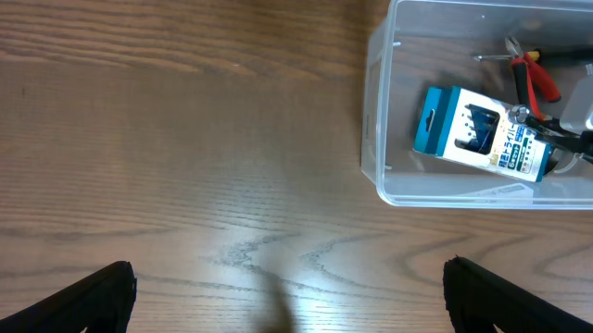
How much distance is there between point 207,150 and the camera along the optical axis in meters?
0.345

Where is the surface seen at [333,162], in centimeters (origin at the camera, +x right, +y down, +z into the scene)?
(4.0, -0.6, 35.9)

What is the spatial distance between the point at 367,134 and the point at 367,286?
196 mm

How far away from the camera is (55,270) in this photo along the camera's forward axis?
351 millimetres

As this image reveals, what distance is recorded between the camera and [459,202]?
0.927ft

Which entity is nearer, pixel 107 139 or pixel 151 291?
pixel 107 139

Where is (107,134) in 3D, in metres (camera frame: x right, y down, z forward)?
(-0.214, -0.036, 0.334)

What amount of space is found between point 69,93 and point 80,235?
16.2 cm

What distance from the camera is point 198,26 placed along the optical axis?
1.069 feet

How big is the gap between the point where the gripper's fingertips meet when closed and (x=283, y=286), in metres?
0.304

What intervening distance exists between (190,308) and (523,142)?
0.436 m

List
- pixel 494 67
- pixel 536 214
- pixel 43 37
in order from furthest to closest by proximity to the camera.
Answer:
pixel 536 214, pixel 494 67, pixel 43 37

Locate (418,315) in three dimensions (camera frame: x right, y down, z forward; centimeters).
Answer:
(15.8, 19.8, 39.7)

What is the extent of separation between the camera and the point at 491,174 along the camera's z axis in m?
0.377

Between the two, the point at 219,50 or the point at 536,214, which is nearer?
the point at 219,50

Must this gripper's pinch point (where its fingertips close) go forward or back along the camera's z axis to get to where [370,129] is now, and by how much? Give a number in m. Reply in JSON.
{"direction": "forward", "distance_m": 0.223}

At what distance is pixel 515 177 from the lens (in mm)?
343

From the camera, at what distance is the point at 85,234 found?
348 mm

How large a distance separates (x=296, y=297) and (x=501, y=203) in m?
0.253

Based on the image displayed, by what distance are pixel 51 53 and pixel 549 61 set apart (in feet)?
1.877

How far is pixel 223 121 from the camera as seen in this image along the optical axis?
34.2 cm

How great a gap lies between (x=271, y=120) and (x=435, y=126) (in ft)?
0.613

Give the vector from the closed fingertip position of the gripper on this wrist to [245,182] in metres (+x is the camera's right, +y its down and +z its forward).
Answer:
(-0.062, -0.015, 0.259)

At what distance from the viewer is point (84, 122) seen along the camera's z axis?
0.330 meters

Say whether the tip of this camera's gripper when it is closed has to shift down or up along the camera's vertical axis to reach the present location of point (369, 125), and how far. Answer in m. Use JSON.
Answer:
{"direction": "up", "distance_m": 0.079}

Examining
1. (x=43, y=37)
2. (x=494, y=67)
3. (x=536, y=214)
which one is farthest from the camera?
(x=536, y=214)
